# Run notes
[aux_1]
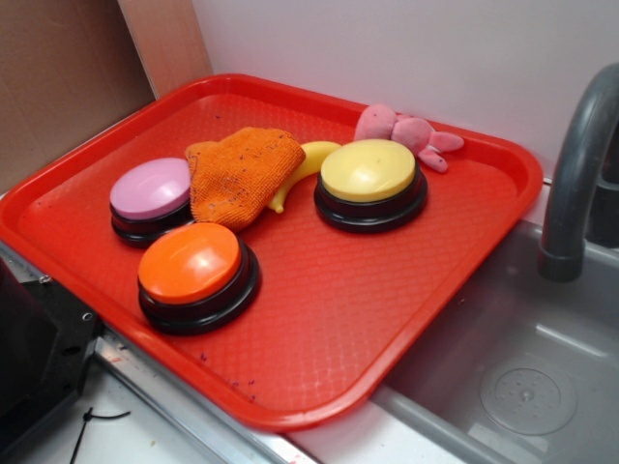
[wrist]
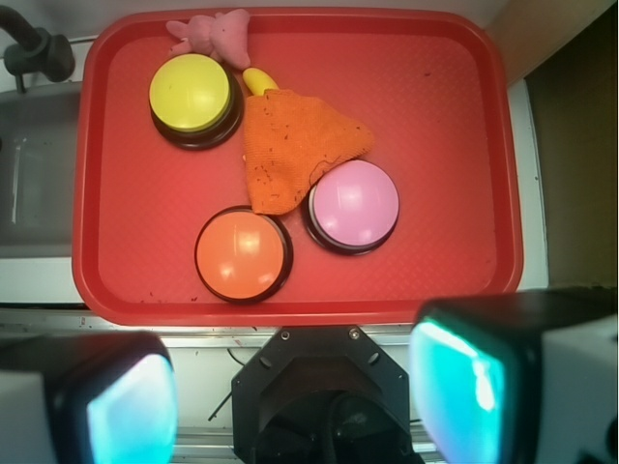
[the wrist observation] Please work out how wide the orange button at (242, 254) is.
84 mm
